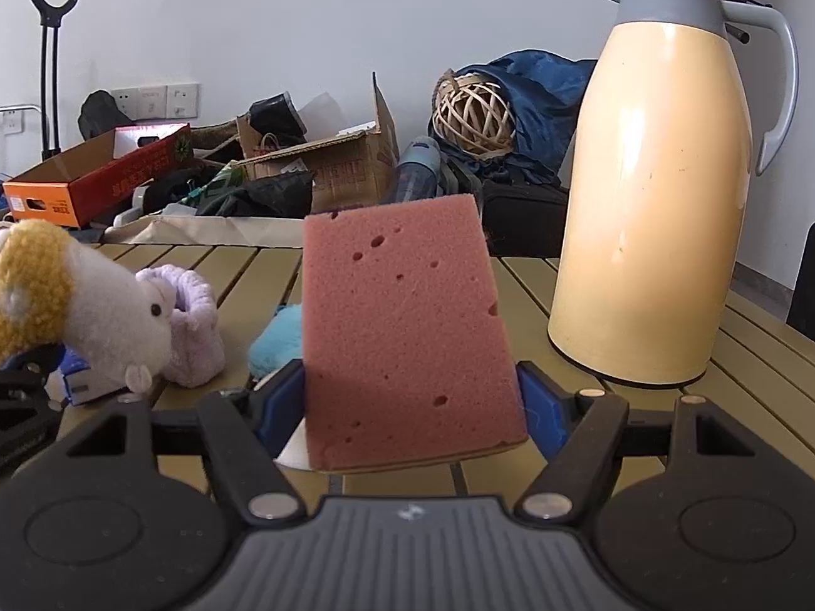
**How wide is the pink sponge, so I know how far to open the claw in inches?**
2.5

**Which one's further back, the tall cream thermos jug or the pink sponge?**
tall cream thermos jug

